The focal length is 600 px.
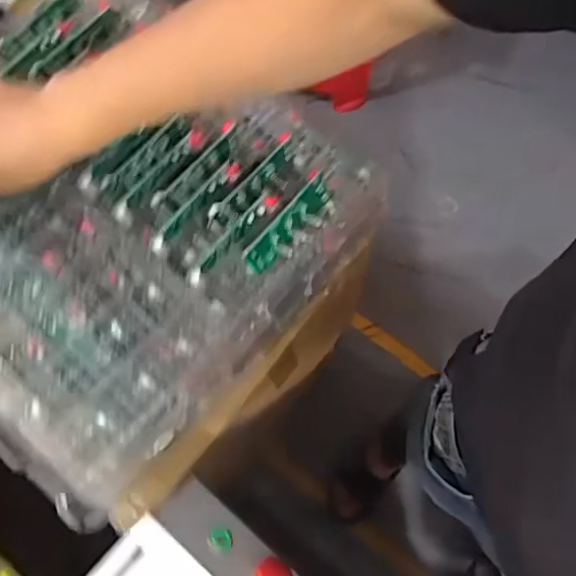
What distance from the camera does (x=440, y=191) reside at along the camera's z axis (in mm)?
1530

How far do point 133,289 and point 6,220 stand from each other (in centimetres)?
13.4

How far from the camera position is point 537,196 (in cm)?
150.9

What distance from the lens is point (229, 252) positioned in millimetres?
515

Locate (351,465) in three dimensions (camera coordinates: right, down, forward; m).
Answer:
(0.140, 0.394, 1.307)

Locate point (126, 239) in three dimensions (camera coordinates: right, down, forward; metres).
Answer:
(-0.142, -0.042, 0.524)

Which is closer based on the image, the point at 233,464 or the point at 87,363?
the point at 87,363

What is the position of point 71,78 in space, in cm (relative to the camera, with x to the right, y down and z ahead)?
(-15.1, -14.6, 41.8)

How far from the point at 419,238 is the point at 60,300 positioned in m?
1.141

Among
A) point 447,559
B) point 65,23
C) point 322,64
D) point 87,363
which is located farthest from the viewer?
point 447,559

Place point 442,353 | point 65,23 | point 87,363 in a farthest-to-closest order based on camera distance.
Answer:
point 442,353 → point 65,23 → point 87,363

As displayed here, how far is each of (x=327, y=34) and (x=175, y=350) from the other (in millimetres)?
272

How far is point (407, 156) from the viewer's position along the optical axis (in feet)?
5.001

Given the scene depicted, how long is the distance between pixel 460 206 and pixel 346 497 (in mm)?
771

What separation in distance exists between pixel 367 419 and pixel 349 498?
0.175 meters

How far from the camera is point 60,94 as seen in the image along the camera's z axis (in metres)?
0.420

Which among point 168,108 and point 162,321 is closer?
point 168,108

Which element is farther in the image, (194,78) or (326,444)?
(326,444)

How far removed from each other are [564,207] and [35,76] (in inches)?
51.31

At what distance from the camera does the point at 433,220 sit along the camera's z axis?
1.525 meters

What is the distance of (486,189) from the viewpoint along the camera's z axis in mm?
1524

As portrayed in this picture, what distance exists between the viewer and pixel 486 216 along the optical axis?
4.977 ft

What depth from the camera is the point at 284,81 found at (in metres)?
0.414
